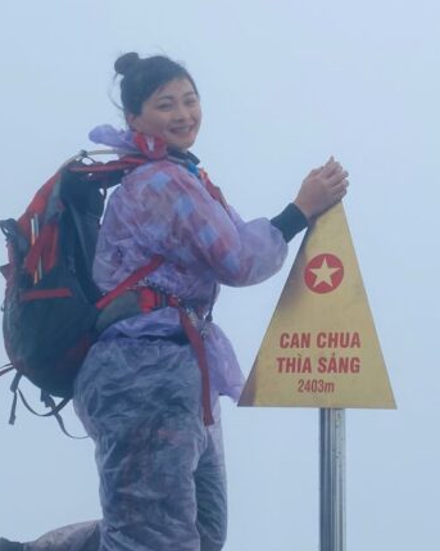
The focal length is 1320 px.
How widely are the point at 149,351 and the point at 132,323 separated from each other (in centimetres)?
11

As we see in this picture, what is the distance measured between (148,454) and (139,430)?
0.28ft

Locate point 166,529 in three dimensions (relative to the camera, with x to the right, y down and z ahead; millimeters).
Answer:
(-181, 860, 4495)

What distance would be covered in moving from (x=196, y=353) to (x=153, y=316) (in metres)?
0.21

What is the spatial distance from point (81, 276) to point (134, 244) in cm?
26

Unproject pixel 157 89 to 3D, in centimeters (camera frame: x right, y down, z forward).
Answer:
(-23, -68, 485)

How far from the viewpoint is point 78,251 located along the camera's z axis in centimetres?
477

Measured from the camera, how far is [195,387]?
4.63m

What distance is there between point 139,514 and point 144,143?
1326 millimetres

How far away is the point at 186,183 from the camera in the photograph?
4636 millimetres

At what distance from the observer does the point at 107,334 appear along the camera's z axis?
464cm

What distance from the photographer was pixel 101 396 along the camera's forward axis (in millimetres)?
4591

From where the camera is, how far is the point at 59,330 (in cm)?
454

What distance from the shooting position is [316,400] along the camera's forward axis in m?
4.52

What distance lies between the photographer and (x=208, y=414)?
15.4 feet

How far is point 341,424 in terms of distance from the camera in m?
4.59

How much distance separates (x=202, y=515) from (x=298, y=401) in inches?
26.5

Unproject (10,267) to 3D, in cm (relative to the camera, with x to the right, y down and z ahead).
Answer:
(-72, -3, 461)
